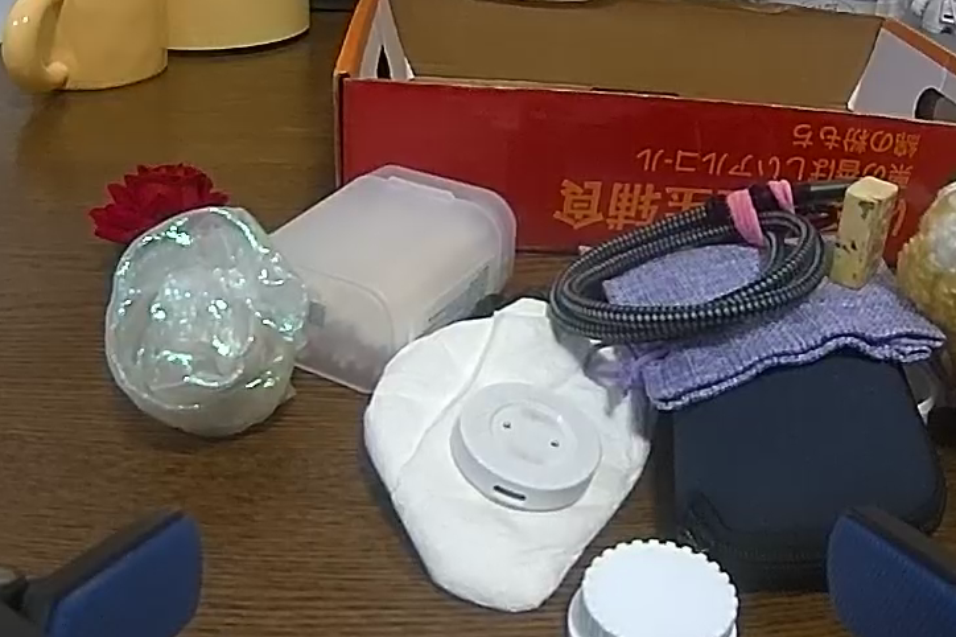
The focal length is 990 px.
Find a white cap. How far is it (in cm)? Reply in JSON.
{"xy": [654, 623], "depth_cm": 21.4}
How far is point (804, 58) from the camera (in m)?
0.617
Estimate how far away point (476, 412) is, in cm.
26.5
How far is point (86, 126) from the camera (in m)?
0.517
